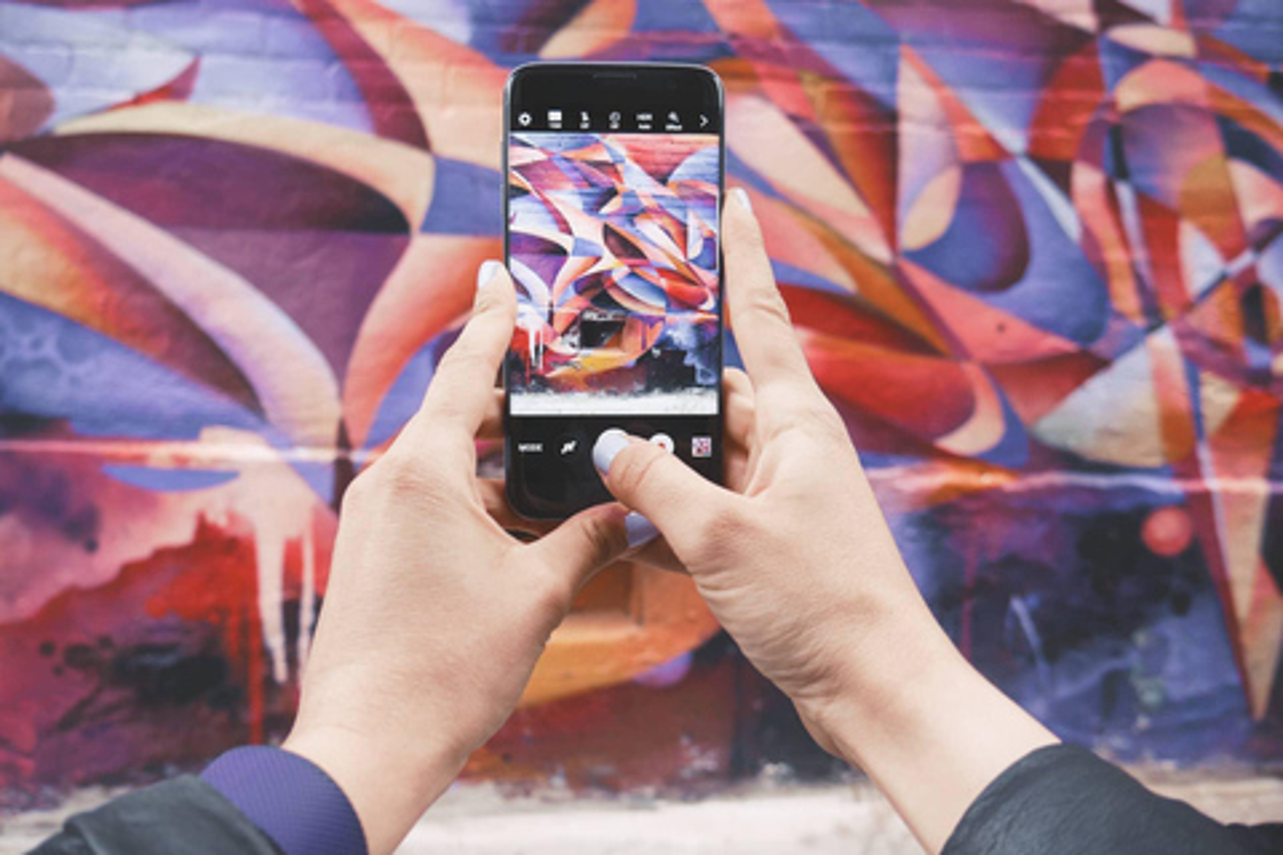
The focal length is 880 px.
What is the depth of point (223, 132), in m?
0.436
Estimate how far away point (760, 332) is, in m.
0.256
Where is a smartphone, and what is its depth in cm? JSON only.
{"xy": [610, 273], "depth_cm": 29.4}
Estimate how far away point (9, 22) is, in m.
0.426
